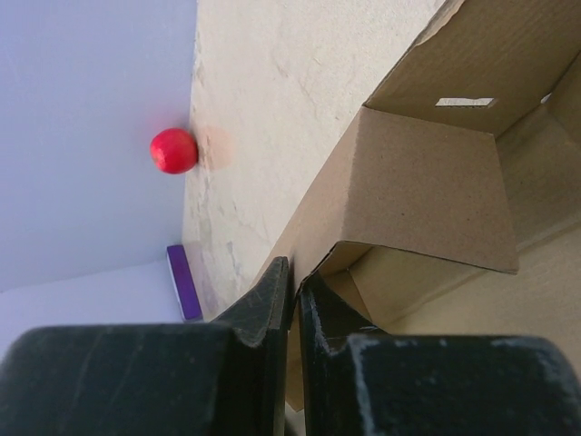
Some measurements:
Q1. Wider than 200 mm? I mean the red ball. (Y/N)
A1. N

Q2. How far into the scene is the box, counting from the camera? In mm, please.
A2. 102

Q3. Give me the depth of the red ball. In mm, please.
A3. 585

